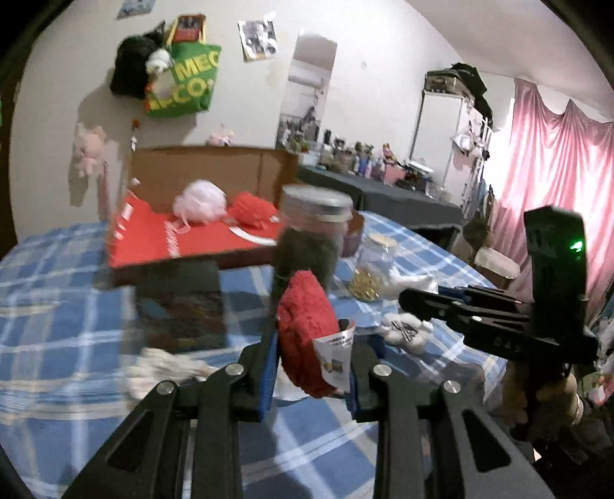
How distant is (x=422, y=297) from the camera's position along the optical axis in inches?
6.51

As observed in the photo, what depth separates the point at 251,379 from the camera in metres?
0.073

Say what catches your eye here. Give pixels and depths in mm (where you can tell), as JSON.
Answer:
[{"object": "cream scrunchie", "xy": [161, 369], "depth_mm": 114}, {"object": "red fuzzy scrunchie", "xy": [303, 330], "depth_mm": 96}, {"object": "dark printed box", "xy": [180, 303], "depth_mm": 142}, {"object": "blue checked table", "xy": [58, 326]}]

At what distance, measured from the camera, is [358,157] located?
56.99 inches

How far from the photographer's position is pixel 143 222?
31.4 cm

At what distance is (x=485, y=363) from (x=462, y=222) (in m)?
1.828

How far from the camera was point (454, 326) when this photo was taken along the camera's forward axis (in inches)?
5.35

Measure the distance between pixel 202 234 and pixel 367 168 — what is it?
1.367 meters

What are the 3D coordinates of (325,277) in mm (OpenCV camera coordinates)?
(15, 9, 198)

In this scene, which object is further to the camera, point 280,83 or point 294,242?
point 280,83

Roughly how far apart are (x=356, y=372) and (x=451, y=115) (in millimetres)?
2207

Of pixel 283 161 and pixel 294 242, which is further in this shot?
pixel 283 161

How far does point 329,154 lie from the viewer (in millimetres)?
1301

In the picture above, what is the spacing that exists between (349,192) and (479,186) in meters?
1.917

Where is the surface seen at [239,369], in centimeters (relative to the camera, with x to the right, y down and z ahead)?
(-2.4, 3.6, 7.6)

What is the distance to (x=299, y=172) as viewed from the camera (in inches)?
49.37

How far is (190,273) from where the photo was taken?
0.159 meters

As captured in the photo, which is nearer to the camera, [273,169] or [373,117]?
[273,169]
